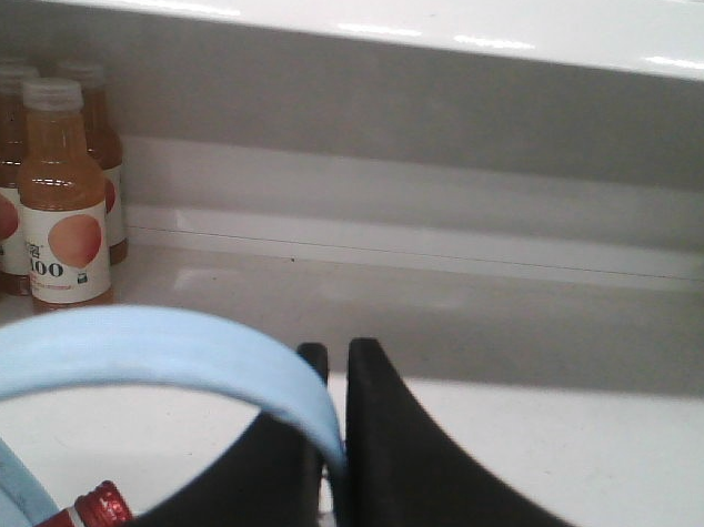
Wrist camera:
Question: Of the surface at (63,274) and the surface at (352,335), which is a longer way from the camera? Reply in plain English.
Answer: That's the surface at (352,335).

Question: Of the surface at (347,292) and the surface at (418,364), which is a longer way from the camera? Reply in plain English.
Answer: That's the surface at (347,292).

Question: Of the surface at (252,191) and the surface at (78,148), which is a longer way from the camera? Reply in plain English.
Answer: That's the surface at (252,191).

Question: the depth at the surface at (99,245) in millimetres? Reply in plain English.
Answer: Roughly 439 mm.

